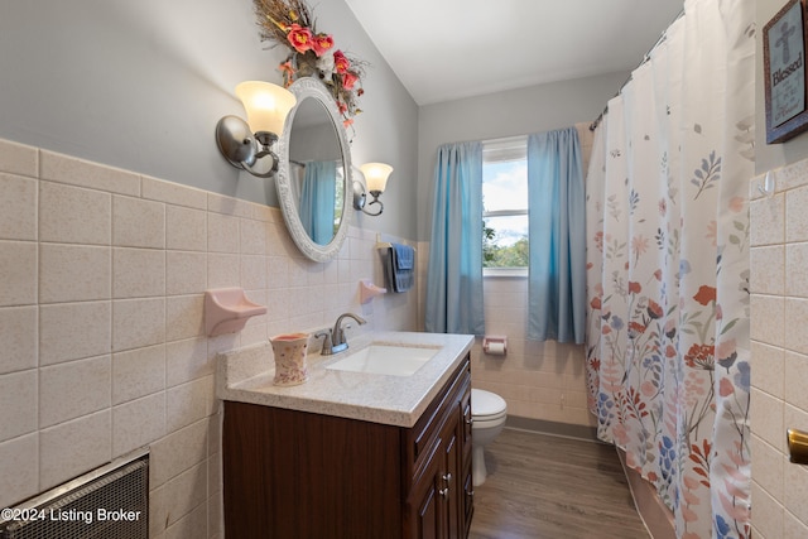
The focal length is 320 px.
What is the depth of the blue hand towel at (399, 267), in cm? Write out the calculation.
Endpoints: (399, 242), (399, 292)
Physical span ≈ 31.3 cm
Apparent span = 292 - 242 = 50 px
Depth = focal length × physical span / apparent span = 320 × 31.3 / 50 = 200.3 cm
